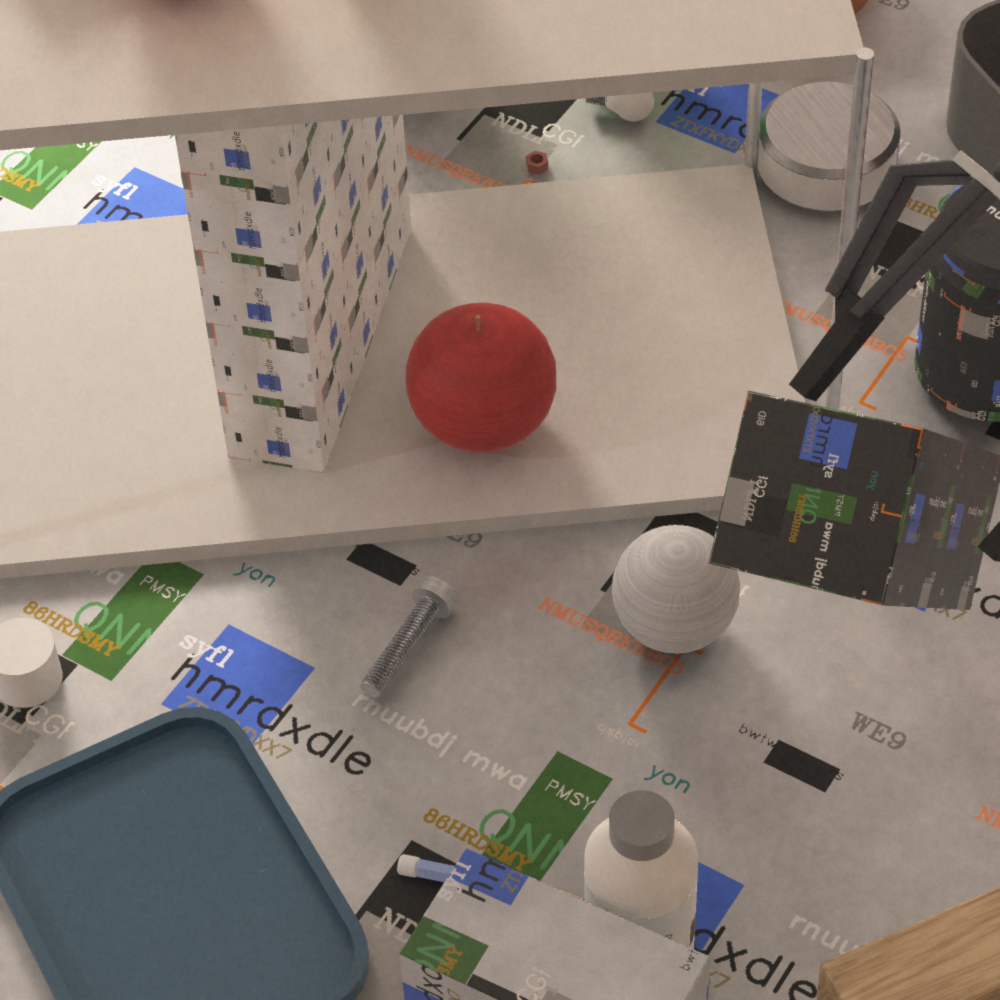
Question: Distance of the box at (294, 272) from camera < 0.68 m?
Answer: no

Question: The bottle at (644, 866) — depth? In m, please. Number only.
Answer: 1.25

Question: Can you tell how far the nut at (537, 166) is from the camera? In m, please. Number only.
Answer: 1.67

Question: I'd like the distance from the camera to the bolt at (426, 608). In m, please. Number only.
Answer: 1.44

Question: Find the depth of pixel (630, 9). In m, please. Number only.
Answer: 1.28

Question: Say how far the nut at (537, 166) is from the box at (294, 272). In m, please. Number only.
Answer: 0.32

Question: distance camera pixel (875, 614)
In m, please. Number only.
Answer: 1.45

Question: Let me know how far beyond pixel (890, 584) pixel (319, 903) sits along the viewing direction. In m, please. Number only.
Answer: 0.24

